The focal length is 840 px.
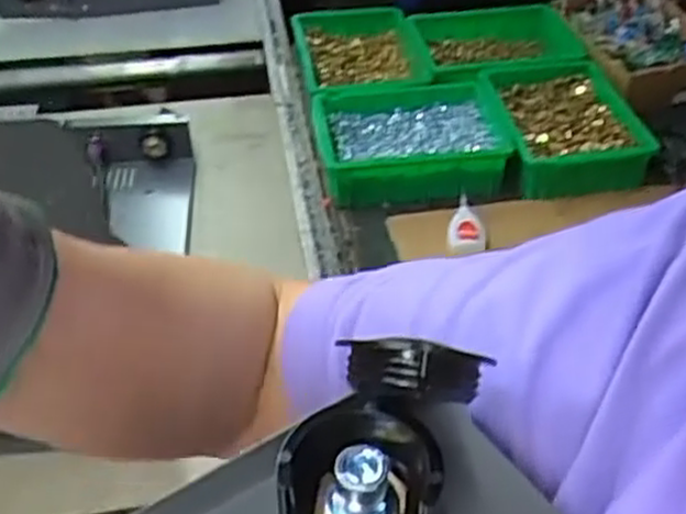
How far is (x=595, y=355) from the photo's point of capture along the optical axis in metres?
0.26

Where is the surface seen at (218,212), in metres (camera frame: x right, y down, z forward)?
(-0.155, -0.055, 1.044)

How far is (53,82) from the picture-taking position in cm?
133.2

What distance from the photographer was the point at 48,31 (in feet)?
4.59

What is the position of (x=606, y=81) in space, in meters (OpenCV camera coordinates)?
(0.361, -0.241, 1.136)

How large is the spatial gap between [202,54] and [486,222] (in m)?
0.61

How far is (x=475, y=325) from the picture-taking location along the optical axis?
284mm

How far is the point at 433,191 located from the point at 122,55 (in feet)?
2.01

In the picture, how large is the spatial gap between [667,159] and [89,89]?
884 mm

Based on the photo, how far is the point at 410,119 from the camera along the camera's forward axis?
1.12 metres

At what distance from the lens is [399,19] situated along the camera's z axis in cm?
129.6

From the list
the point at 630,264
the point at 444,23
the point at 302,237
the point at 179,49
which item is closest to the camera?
the point at 630,264

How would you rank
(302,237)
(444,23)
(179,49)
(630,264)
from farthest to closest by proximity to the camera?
1. (179,49)
2. (444,23)
3. (302,237)
4. (630,264)

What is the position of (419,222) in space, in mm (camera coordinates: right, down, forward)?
(95, -43, 1032)

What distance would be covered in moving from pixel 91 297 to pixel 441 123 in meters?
0.93

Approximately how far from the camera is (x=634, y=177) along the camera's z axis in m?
1.05

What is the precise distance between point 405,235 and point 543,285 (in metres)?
0.75

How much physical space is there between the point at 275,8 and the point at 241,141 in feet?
1.17

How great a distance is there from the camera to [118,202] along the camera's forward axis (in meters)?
1.11

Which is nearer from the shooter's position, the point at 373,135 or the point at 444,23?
the point at 373,135

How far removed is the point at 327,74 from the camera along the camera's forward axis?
1.22 m

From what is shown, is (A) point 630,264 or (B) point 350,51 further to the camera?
(B) point 350,51
